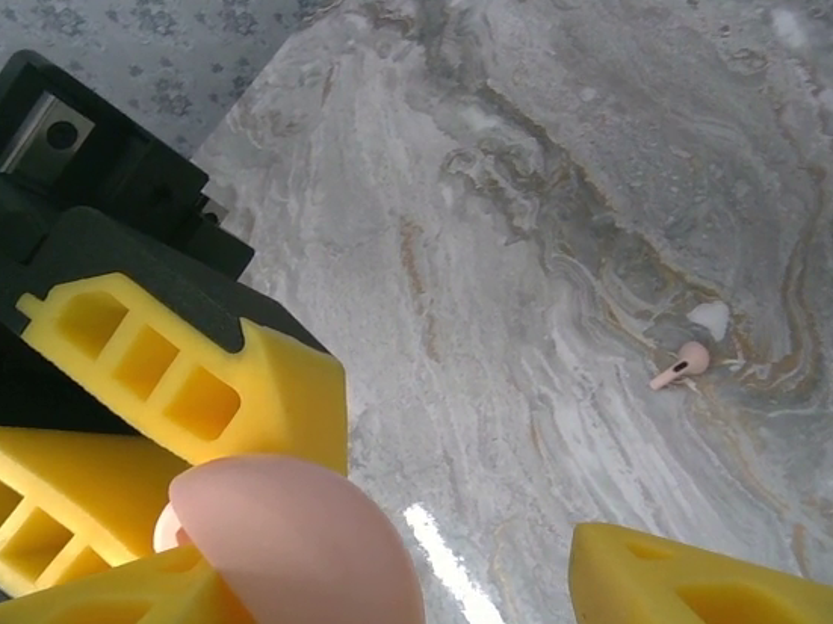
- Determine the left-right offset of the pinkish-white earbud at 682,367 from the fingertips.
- Right 14.0 cm.
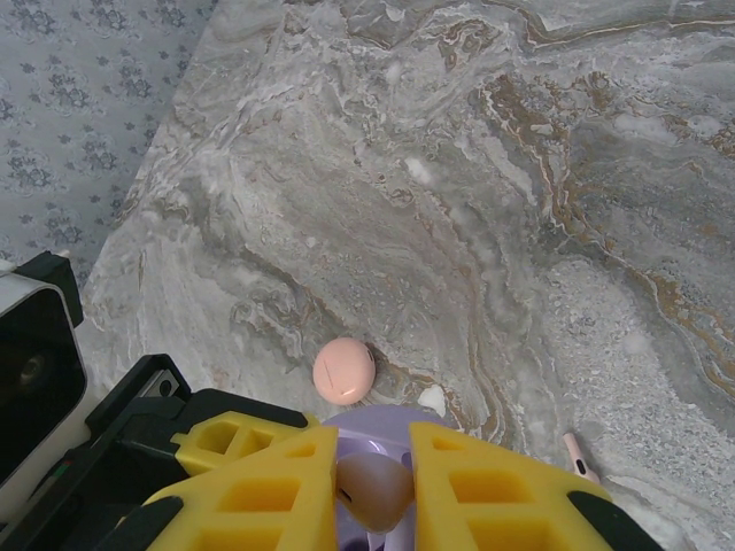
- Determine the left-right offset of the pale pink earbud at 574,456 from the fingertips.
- Right 11.1 cm.
